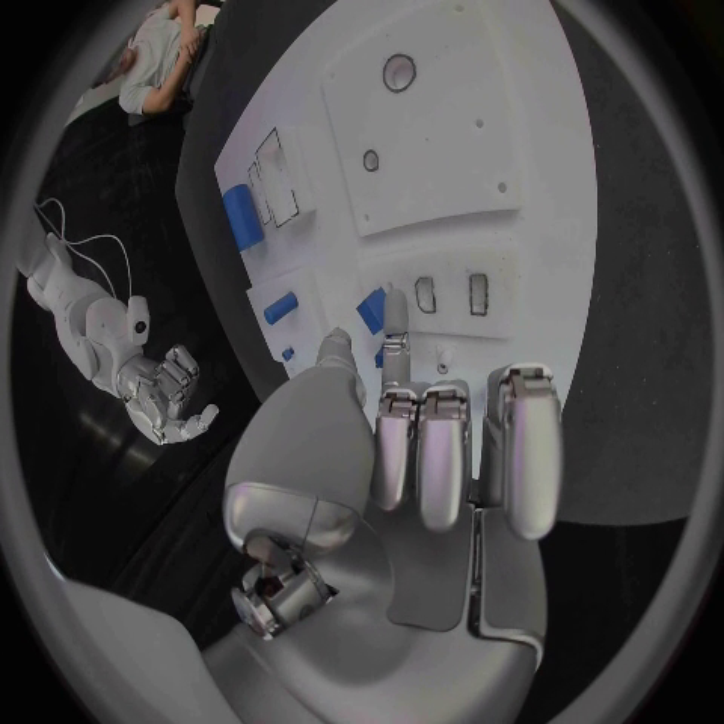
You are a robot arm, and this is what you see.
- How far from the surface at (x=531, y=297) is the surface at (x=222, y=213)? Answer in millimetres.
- Best guess: 405 mm.
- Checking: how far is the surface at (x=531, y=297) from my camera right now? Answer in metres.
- About 0.104 m.
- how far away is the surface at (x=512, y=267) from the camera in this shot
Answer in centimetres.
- Maybe 10.0 cm.
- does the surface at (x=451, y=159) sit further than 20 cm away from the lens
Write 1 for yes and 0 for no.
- 0
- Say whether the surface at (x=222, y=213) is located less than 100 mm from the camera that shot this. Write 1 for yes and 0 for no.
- 0
